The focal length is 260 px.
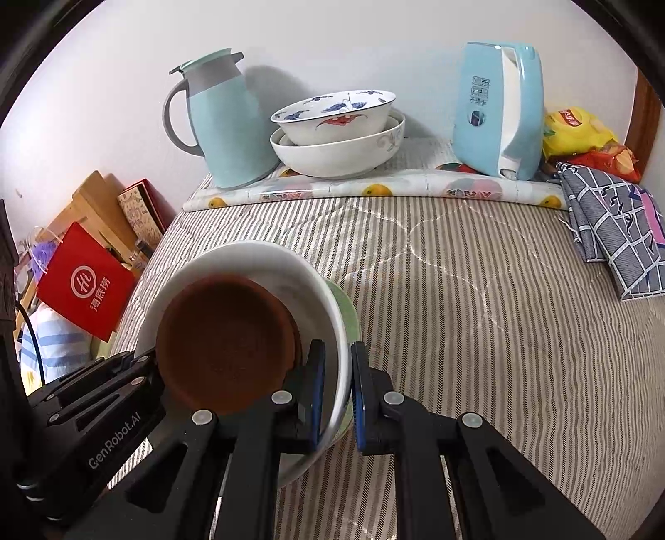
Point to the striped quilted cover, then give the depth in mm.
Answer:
[478, 311], 208 mm

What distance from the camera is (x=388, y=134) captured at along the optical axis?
264 mm

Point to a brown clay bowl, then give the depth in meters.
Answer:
(225, 336), 0.120 meters

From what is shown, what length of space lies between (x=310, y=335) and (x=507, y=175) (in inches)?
12.56

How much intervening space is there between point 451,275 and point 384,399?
19.3 cm

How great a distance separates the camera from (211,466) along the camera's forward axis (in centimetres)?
5.2

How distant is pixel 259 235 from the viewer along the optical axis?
315 millimetres

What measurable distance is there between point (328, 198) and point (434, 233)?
14.7cm

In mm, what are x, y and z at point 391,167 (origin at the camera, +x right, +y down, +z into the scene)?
(80, -173, 348)

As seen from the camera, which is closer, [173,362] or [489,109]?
[173,362]

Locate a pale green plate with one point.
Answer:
(348, 311)

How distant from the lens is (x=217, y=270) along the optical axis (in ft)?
0.43

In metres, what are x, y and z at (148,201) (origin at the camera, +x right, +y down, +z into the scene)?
(-0.551, -0.238, 0.563)

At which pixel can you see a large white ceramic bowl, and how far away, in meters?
(291,274), 0.123 meters

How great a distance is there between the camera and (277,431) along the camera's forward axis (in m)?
0.07

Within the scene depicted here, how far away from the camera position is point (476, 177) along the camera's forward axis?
0.27m

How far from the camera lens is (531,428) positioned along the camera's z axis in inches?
5.48

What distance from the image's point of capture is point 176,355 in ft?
0.34

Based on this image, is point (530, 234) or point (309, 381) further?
point (530, 234)

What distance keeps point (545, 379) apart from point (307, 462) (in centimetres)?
21.3

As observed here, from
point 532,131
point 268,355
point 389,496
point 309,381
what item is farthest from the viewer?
point 532,131
